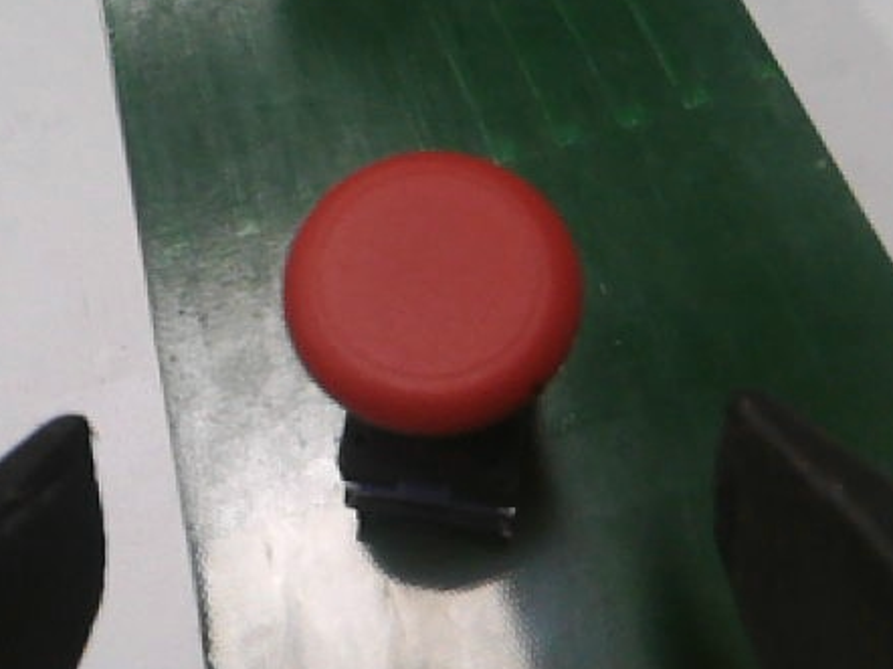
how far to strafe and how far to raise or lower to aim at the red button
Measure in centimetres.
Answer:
right by 0.1 cm and up by 1.7 cm
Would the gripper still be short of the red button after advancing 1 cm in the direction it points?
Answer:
yes
